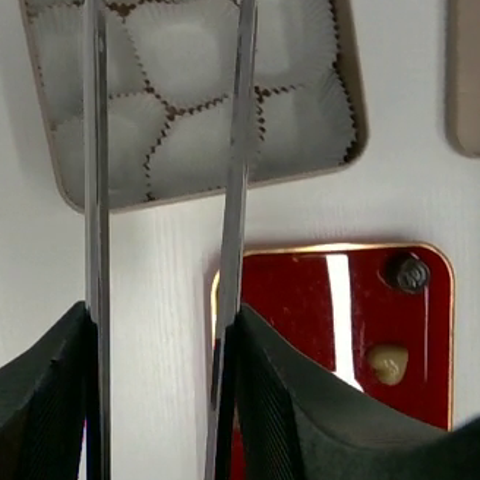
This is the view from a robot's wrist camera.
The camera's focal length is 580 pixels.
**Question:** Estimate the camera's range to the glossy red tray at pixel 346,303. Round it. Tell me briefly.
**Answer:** About 40 cm.

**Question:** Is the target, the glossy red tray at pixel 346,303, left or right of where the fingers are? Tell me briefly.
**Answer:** Right, no doubt.

